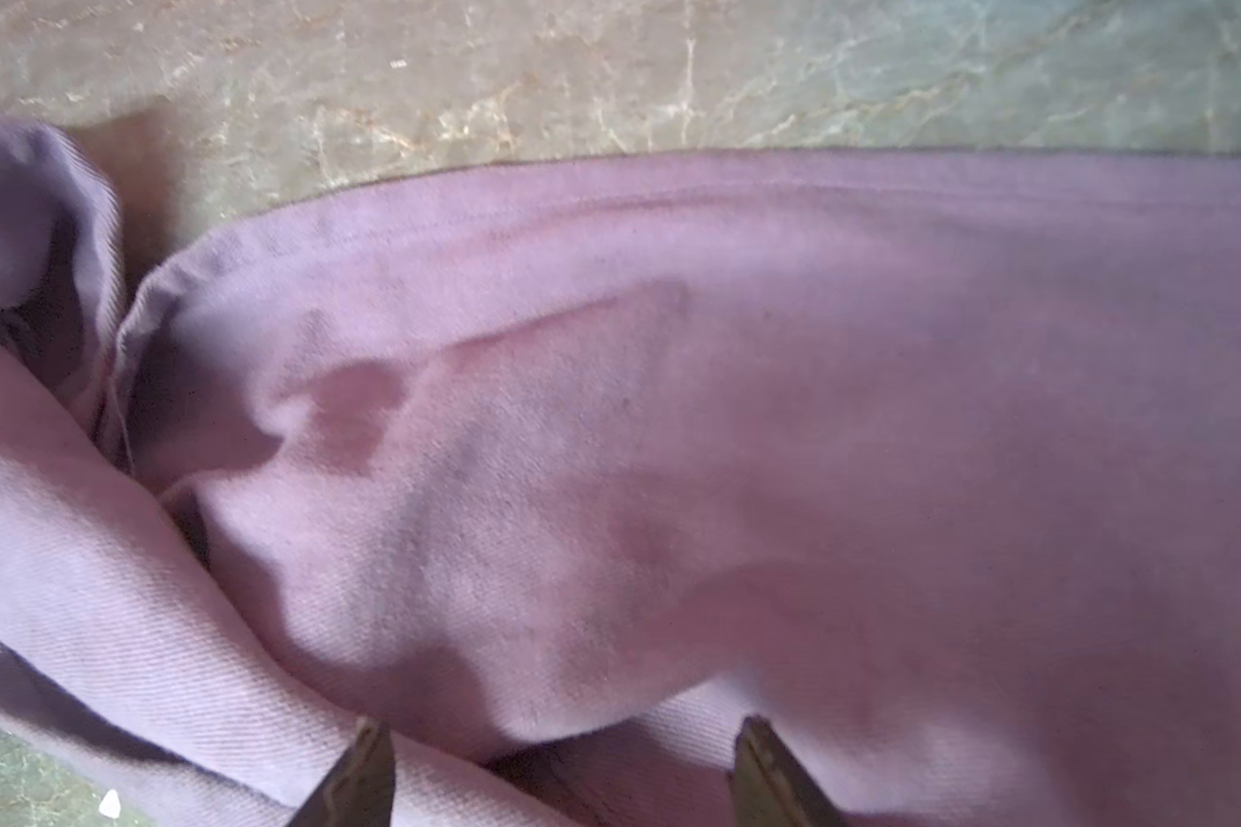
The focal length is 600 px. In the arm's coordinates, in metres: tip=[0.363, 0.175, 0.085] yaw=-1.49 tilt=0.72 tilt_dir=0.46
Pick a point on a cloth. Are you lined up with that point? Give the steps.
Cloth: at (927, 455)
Where the gripper would land, going straight down: (622, 699)
Offset right in the image ≈ 0.074 m
Offset up in the image ≈ 0.055 m
Image right, in the arm's axes = (cos(yaw), sin(yaw)) = (cos(-1.49), sin(-1.49)) = (0.081, -0.997)
Image up, in the arm's axes = (-sin(yaw), cos(yaw)) = (0.997, 0.081)
Move = offset right * image right + offset up * image up = 0.074 * (0.081, -0.997) + 0.055 * (0.997, 0.081) = (0.061, -0.069) m
New position = tip + move = (0.363, 0.175) + (0.061, -0.069) = (0.424, 0.106) m
Length of the move = sqrt(0.061^2 + (-0.069)^2) = 0.092 m
Lined up (within 0.02 m)? 0.092 >= 0.02, so no
